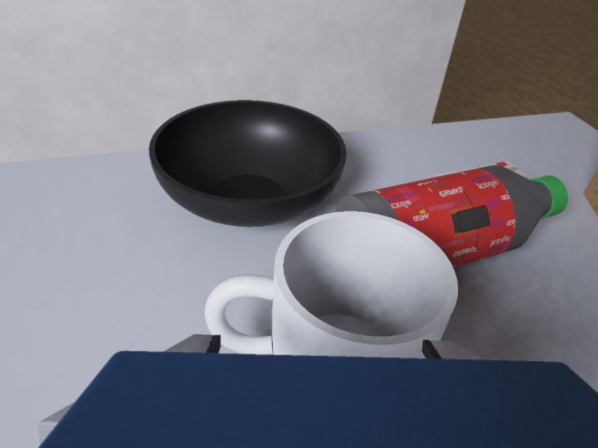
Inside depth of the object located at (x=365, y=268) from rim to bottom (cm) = 7.6
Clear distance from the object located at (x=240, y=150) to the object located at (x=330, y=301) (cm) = 5.4
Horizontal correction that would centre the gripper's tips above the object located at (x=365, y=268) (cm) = 5.9
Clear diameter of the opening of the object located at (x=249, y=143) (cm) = 13.4
